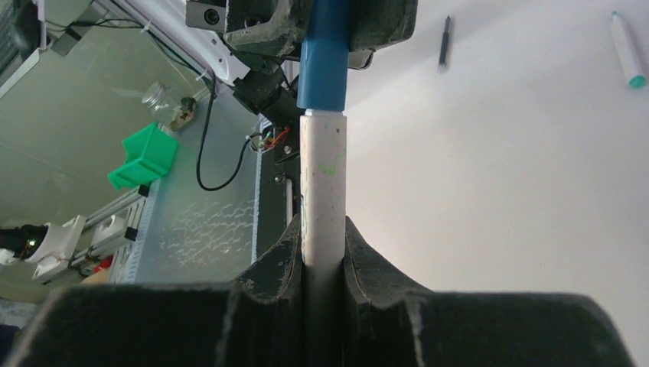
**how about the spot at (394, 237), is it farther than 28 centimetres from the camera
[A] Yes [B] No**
[A]

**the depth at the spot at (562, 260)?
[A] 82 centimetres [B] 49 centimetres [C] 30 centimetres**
[C]

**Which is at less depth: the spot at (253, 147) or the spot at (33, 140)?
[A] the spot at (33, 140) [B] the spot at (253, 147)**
[B]

